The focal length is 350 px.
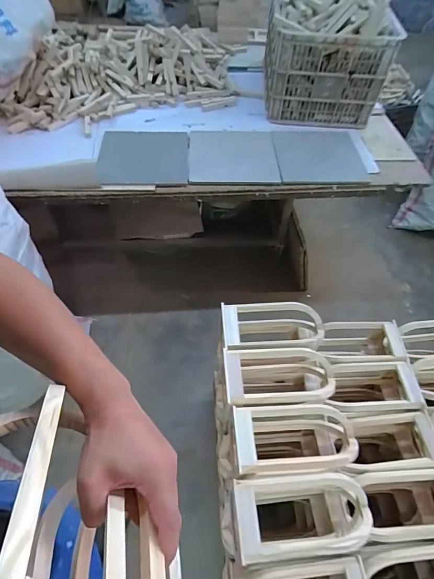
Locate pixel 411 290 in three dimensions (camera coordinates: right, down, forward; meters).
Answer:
(0.961, 0.006, 1.721)

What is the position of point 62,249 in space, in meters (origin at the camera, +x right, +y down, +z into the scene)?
(-0.713, -0.184, 1.604)

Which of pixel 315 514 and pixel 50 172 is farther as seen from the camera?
pixel 50 172

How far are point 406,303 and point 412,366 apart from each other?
917 millimetres

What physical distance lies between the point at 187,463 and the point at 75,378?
1.006 metres

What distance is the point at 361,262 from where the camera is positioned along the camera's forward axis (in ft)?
6.198

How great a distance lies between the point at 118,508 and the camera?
31.7 cm

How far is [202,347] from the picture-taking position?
59.61 inches

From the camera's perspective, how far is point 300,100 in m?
1.212

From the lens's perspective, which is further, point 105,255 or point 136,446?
point 105,255

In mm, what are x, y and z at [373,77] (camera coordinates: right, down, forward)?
(524, -710, 1168)

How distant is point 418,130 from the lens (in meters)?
1.992

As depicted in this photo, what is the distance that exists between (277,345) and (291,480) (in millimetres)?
273

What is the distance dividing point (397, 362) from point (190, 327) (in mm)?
898

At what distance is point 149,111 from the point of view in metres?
1.322

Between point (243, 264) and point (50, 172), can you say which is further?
point (243, 264)

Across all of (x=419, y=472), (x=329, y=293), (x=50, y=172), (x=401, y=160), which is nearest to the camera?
(x=419, y=472)

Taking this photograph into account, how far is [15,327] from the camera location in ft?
1.193

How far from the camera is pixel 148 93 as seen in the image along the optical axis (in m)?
1.371

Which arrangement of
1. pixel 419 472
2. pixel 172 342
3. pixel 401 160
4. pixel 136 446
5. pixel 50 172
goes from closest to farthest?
1. pixel 136 446
2. pixel 419 472
3. pixel 50 172
4. pixel 401 160
5. pixel 172 342

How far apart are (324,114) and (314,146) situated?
0.465ft

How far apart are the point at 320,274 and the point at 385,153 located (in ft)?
2.371

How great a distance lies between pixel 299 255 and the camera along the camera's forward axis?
150.6cm
